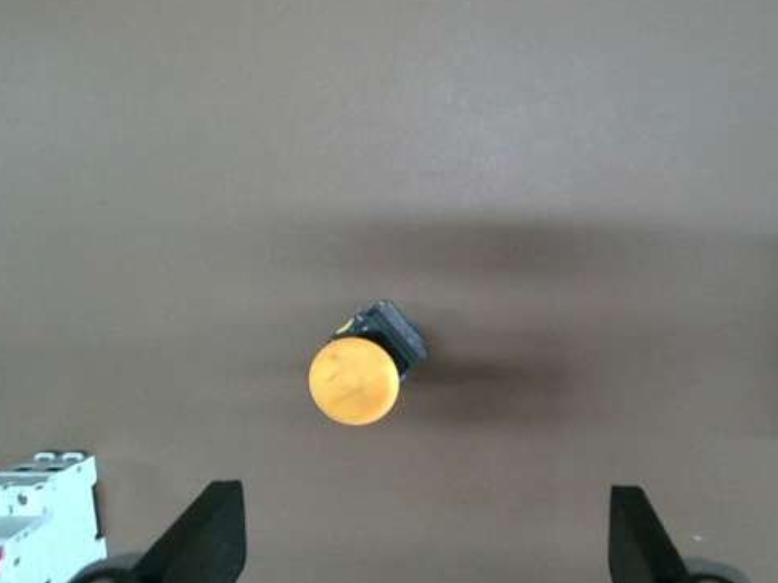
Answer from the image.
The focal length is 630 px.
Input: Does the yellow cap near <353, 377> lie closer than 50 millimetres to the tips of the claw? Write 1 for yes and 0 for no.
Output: 0
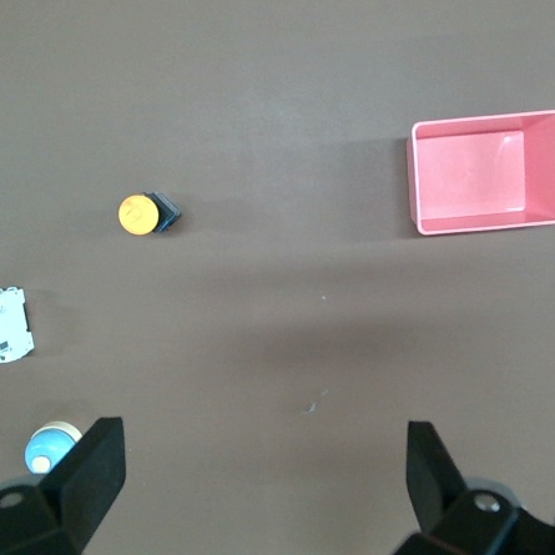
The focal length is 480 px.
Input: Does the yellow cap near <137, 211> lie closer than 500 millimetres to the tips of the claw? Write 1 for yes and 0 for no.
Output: 1
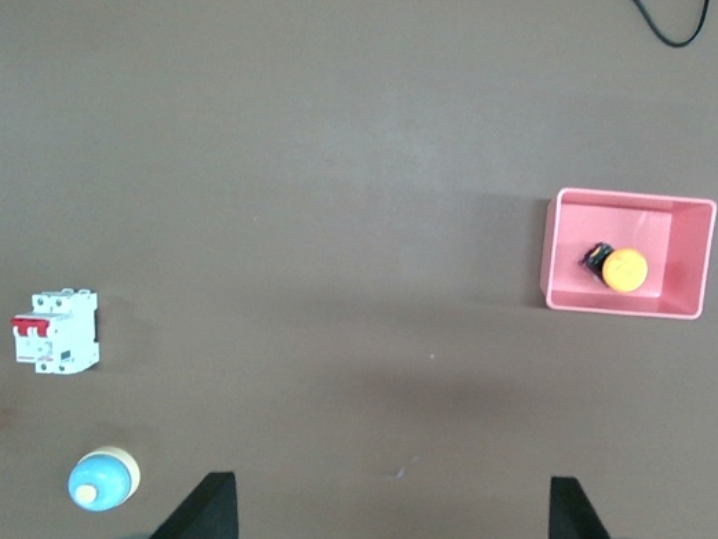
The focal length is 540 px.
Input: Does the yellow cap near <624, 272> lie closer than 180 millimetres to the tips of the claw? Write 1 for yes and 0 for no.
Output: 0
